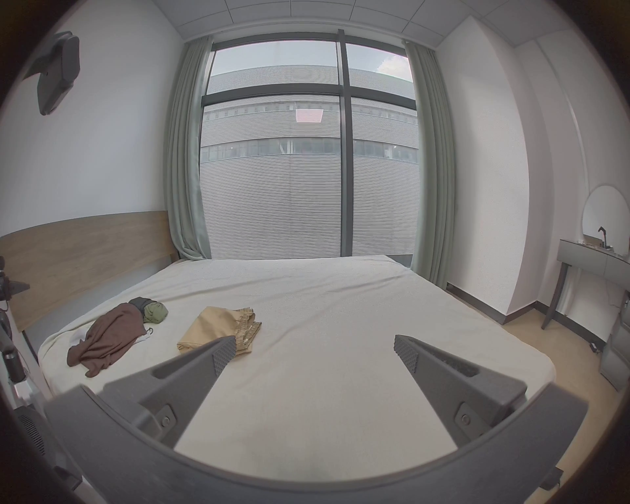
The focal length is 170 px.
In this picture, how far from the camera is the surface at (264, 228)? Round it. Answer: 1.52 m
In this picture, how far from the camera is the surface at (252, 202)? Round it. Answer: 1.45 m
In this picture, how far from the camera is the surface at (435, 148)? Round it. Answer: 1.26 m
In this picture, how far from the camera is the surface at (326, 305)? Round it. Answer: 0.72 m
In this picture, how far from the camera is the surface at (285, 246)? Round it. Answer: 1.58 m
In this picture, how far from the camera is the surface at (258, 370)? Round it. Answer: 0.39 m
